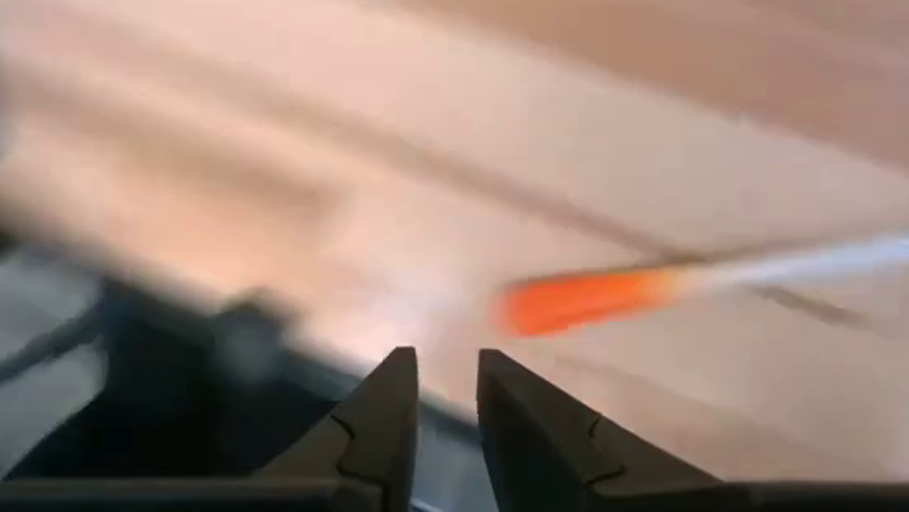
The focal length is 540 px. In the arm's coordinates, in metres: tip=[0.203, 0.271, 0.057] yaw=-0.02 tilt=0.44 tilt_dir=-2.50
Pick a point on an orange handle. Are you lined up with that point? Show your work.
Orange handle: pixel (548, 305)
Spot straight below the gripper: (521, 197)
Offset right in the image ~ 0.015 m
Offset up in the image ~ -0.041 m
Image right, in the arm's axes = (cos(yaw), sin(yaw)) = (cos(-0.02), sin(-0.02)) = (1.000, -0.020)
Image up, in the arm's axes = (-sin(yaw), cos(yaw)) = (0.020, 1.000)
Move = offset right * image right + offset up * image up = 0.015 * (1.000, -0.020) + (-0.041) * (0.020, 1.000) = (0.014, -0.041) m
Target = tip + move = (0.203, 0.271) + (0.014, -0.041) = (0.217, 0.230) m
Distance to move = sqrt(0.014**2 + (-0.041)**2) = 0.043 m
Lined up (within 0.02 m)? 0.043 >= 0.02, so no
